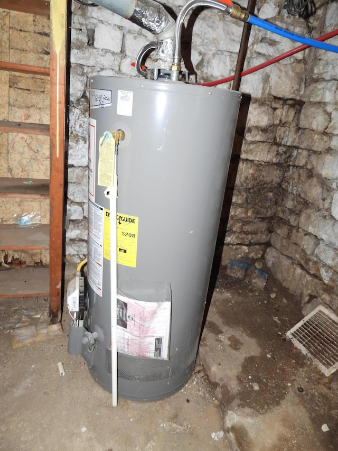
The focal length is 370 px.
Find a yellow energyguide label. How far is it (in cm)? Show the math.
Pixel: (122, 238)
Edge pixels: (118, 213), (126, 265)
Span in the image = √((126 - 118)² + (265 - 213)²) = 53 px
Real span ≈ 19.2 cm
Depth = focal length × real span / span in the image = 370 × 19.2 / 53 = 134.0 cm
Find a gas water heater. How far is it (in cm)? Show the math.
Pixel: (153, 227)
Edge pixels: (137, 398), (169, 81)
Span in the image = √((169 - 137)² + (398 - 81)²) = 319 px
Real span ≈ 114.9 cm
Depth = focal length × real span / span in the image = 370 × 114.9 / 319 = 133.3 cm
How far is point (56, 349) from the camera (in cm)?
185.4
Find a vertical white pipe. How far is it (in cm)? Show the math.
Pixel: (113, 286)
Edge pixels: (113, 406), (115, 142)
Span in the image = √((115 - 113)² + (406 - 142)²) = 264 px
Real span ≈ 98.3 cm
Depth = focal length × real span / span in the image = 370 × 98.3 / 264 = 137.8 cm
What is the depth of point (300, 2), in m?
2.001
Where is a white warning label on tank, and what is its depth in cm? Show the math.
Pixel: (95, 246)
Edge pixels: (93, 202), (100, 295)
Span in the image = √((100 - 93)² + (295 - 202)²) = 93 px
Real span ≈ 36.6 cm
Depth = focal length × real span / span in the image = 370 × 36.6 / 93 = 145.6 cm
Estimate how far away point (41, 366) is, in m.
1.754
